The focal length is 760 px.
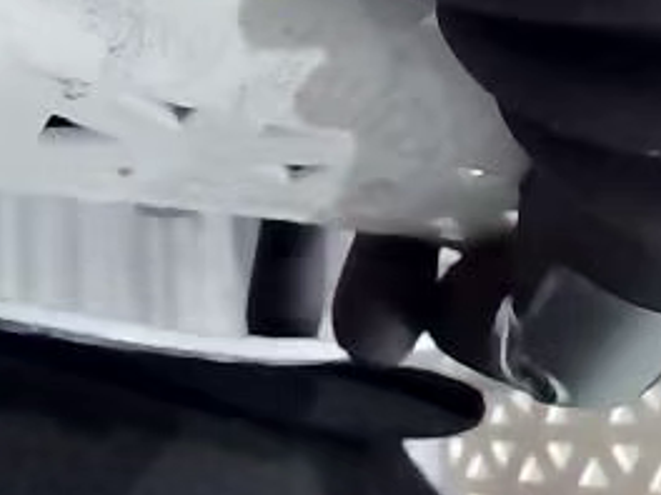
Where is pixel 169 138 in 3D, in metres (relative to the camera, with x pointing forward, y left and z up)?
(0.079, 0.017, 0.011)

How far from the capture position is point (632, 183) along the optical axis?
70 mm

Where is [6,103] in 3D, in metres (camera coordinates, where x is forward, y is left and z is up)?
(0.071, 0.032, 0.014)

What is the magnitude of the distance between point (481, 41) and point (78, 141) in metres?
0.043

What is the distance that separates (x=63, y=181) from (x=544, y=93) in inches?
2.40

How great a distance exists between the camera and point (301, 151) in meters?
0.084

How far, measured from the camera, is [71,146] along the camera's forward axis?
8.2cm

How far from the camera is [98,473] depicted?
12.1 centimetres

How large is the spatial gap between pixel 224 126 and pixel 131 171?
0.062ft

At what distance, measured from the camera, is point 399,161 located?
0.292ft

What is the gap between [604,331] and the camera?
0.310 feet

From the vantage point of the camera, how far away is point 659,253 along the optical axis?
0.252ft

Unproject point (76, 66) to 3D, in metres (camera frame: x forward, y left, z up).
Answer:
(0.064, 0.022, 0.016)

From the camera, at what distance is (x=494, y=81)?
0.222ft

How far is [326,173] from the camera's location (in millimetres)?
92

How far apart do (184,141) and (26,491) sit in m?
0.067
